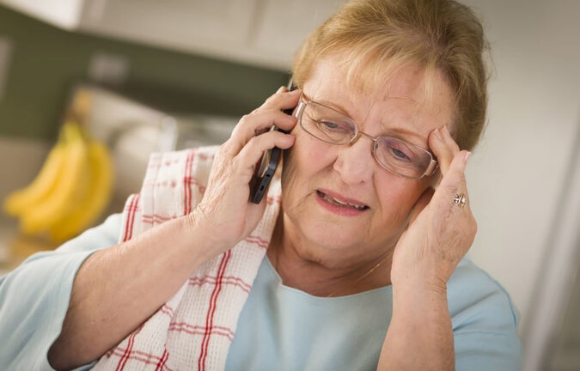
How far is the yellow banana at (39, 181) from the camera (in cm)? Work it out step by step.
Edge pixels: (64, 151), (5, 212)
Actual size ~ 27.9 cm
Size in the image = sqrt((64 - 5)**2 + (212 - 151)**2) = 85 px
Focal length ~ 650 px
Distance from the camera = focal length * actual size / size in the image = 650 * 27.9 / 85 = 213.4 cm
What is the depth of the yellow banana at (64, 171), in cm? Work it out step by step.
Edge pixels: (79, 127), (27, 234)
Actual size ~ 38.7 cm
Size in the image = sqrt((79 - 27)**2 + (234 - 127)**2) = 119 px
Distance from the camera = focal length * actual size / size in the image = 650 * 38.7 / 119 = 211.4 cm
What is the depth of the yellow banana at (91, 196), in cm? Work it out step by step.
Edge pixels: (101, 142), (60, 243)
Actual size ~ 36.7 cm
Size in the image = sqrt((101 - 60)**2 + (243 - 142)**2) = 109 px
Distance from the camera = focal length * actual size / size in the image = 650 * 36.7 / 109 = 218.9 cm
